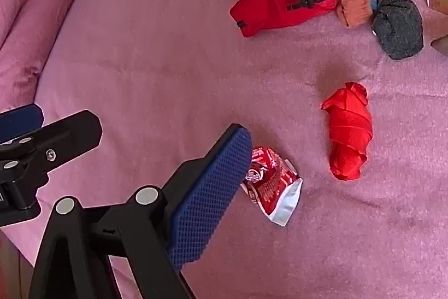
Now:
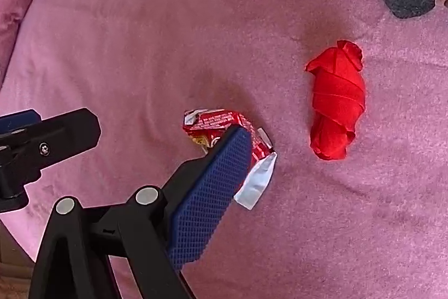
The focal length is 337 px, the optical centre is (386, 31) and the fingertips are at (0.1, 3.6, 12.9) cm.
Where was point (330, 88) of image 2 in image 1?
[343, 121]
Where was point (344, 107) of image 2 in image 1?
[356, 135]
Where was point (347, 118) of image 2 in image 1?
[359, 144]
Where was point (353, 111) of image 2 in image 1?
[363, 138]
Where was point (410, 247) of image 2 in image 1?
[420, 246]
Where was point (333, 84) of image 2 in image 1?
[345, 118]
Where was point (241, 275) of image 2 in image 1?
[277, 286]
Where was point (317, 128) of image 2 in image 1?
[335, 154]
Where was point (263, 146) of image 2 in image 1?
[290, 173]
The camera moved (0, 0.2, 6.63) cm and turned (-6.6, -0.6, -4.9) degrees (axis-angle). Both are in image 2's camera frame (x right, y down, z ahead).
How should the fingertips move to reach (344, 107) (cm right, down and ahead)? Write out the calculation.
Same point in image 1: (356, 135)
Lens distortion: too large to triangulate
Estimated depth ≈ 25.8 cm
Right of the camera ≈ -3.2 cm
Down from the camera ≈ 6.0 cm
Offset = (right, down, depth) − fingertips = (-3.2, 6.0, 25.8) − (0.1, 3.6, 12.9) = (-3.3, 2.4, 12.9) cm
Is that point where the fingertips would close? no
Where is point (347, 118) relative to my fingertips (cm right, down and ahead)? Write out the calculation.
Same point in image 1: (359, 144)
Lens distortion: too large to triangulate
Estimated depth ≈ 25.6 cm
Right of the camera ≈ -3.0 cm
Down from the camera ≈ 6.8 cm
Offset = (right, down, depth) − fingertips = (-3.0, 6.8, 25.6) − (0.1, 3.6, 12.9) = (-3.1, 3.2, 12.7) cm
Is that point where the fingertips would close? no
